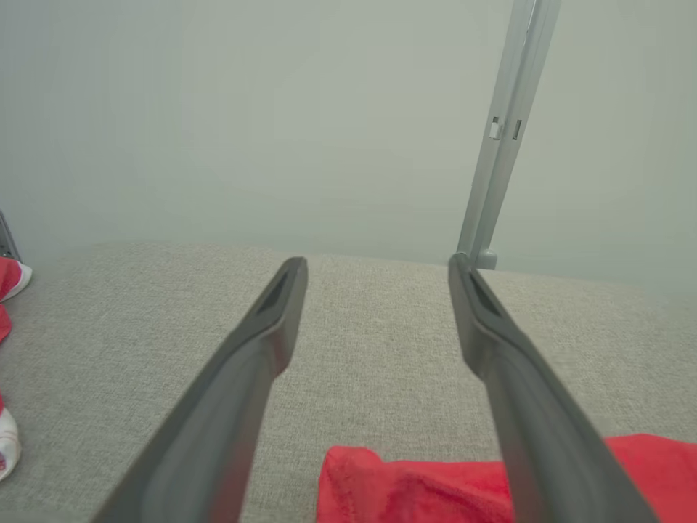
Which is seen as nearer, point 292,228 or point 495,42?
point 495,42

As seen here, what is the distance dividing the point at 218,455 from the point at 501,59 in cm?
65.2

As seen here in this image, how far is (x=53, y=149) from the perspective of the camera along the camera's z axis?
0.670m

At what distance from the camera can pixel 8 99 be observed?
62.6 centimetres

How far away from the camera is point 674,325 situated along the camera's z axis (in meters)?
0.329

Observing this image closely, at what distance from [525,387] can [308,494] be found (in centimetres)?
16.0

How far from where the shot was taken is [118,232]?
0.753m

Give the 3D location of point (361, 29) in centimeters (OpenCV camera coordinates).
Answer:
(2.0, -36.1, 53.4)

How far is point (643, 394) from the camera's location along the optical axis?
244 mm

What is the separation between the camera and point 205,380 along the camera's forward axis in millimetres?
68

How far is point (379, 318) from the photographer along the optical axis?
302 millimetres

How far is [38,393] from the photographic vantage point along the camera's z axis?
0.226m

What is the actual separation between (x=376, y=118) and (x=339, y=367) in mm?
474

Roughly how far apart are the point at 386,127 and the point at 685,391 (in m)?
0.521

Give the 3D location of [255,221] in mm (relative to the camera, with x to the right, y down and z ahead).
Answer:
(-185, -79, 714)

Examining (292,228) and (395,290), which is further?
(292,228)

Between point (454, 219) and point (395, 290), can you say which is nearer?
point (395, 290)

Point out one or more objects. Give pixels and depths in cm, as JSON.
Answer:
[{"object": "plain pale wall", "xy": [337, 108], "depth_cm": 59.5}]
